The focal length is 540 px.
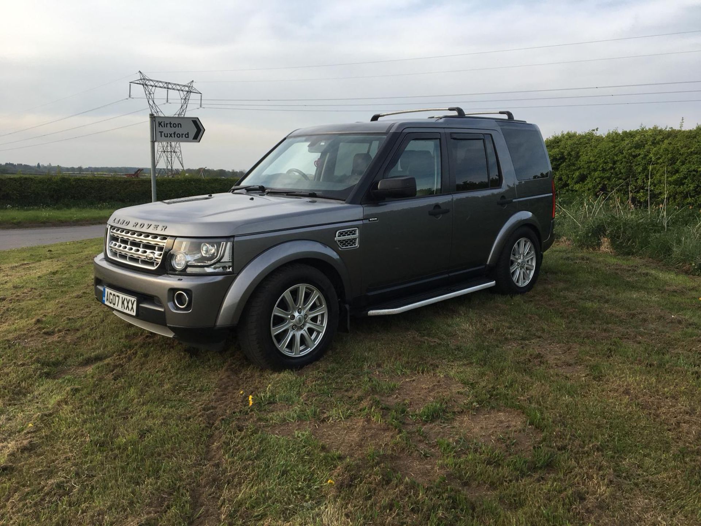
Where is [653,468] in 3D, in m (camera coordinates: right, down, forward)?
(1.65, 1.12, 2.94)

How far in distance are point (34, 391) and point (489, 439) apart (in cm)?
309

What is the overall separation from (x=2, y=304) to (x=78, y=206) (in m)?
18.0

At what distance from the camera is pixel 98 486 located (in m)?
2.71

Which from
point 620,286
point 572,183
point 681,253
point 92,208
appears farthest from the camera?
point 92,208

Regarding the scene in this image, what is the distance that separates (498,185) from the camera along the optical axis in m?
5.95

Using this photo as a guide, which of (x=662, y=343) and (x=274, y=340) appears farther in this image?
(x=662, y=343)

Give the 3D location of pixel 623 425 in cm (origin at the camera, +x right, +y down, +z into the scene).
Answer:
(171, 102, 337)

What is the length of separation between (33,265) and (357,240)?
5921mm

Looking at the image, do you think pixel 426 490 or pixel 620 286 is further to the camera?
pixel 620 286

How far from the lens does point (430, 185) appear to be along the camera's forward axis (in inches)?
204

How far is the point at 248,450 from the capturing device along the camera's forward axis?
3062mm

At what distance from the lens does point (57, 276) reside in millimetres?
7004

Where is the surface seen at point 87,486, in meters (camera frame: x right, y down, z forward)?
(-1.33, 1.13, 2.72)

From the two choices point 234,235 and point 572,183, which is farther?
point 572,183

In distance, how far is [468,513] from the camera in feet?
8.38

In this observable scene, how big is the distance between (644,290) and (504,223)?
227 centimetres

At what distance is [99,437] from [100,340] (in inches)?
66.6

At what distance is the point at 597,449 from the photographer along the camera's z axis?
3.11 m

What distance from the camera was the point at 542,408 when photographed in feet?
11.7

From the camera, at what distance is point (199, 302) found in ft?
12.0

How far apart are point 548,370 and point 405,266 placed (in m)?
1.51

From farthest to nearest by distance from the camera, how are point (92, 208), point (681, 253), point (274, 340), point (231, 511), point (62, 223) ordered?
1. point (92, 208)
2. point (62, 223)
3. point (681, 253)
4. point (274, 340)
5. point (231, 511)
